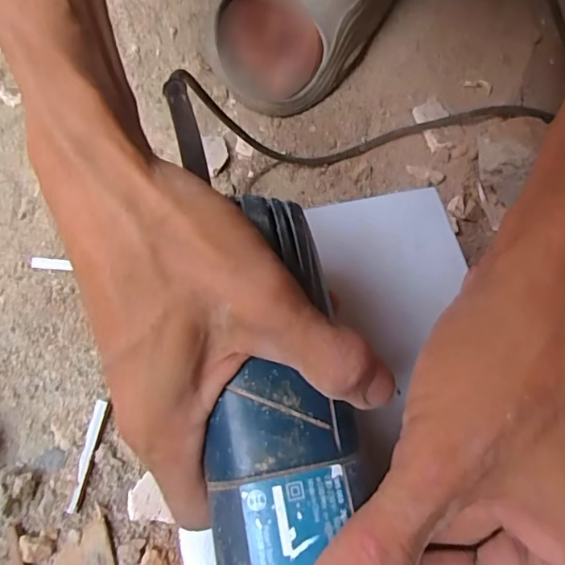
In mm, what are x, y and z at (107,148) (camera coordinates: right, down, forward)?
(-57, -43, 157)

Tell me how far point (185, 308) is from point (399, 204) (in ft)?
0.586

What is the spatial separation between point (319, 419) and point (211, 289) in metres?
0.060

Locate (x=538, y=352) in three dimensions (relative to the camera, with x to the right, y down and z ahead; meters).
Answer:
(0.073, 0.020, 0.138)

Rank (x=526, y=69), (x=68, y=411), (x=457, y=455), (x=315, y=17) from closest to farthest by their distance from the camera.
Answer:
(x=457, y=455), (x=68, y=411), (x=315, y=17), (x=526, y=69)

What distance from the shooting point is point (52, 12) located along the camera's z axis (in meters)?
0.178

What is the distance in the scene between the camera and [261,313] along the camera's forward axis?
6.05 inches

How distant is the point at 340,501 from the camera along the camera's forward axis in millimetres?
163

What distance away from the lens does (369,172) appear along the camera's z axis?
0.398 meters

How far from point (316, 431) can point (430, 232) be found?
160 millimetres

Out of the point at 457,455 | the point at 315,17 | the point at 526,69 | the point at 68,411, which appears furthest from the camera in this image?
the point at 526,69

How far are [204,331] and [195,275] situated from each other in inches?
0.82

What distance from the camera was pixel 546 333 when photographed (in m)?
0.138

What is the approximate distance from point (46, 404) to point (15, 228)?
0.442 feet

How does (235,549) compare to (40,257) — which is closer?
(235,549)

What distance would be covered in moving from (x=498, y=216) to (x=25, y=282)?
370mm

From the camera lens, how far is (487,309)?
0.148 meters

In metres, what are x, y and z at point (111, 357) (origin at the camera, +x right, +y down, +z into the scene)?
(-0.058, 0.026, 0.166)

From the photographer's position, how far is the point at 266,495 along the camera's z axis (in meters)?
0.162

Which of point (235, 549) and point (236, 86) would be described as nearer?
point (235, 549)

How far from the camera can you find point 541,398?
0.457 feet

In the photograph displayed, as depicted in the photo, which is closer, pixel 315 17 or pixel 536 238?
pixel 536 238

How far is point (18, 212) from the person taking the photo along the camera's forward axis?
0.371 meters
